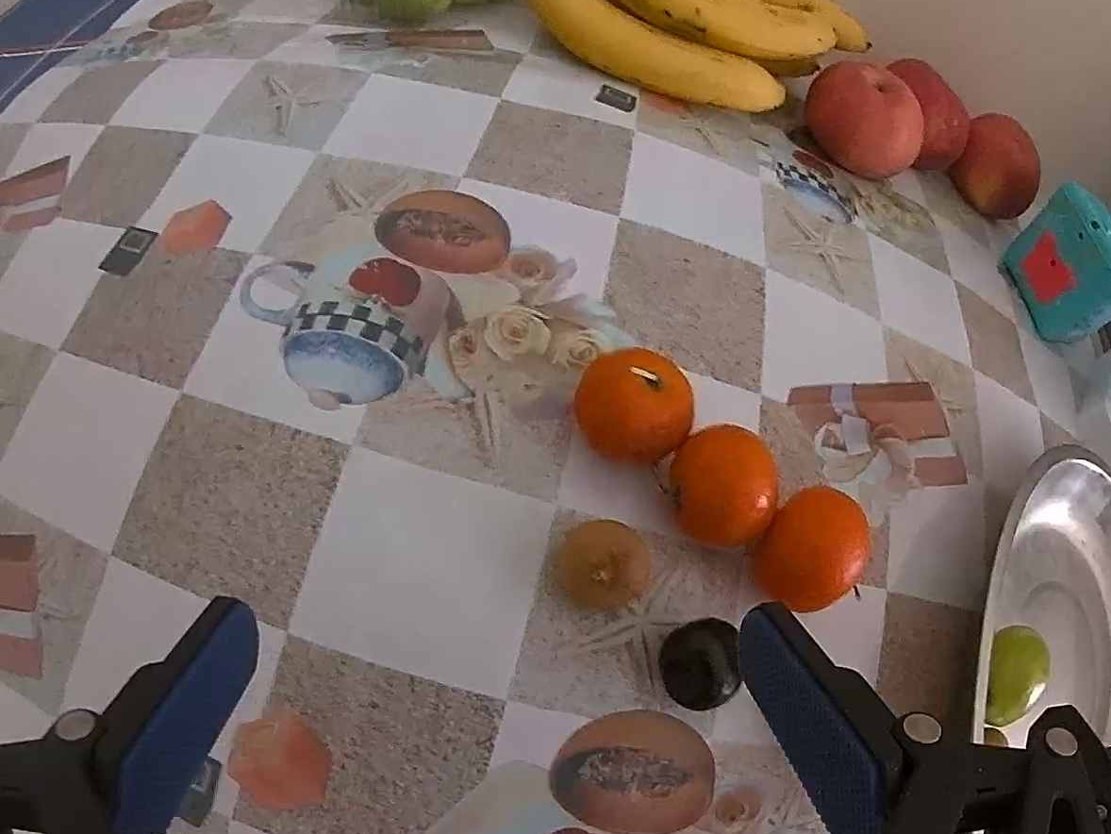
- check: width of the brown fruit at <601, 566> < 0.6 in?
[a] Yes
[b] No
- b
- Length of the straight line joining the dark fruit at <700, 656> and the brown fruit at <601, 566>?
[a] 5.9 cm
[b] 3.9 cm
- b
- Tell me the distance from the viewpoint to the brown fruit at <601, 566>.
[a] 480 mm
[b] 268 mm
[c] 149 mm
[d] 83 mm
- c
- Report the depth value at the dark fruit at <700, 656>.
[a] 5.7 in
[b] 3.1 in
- a
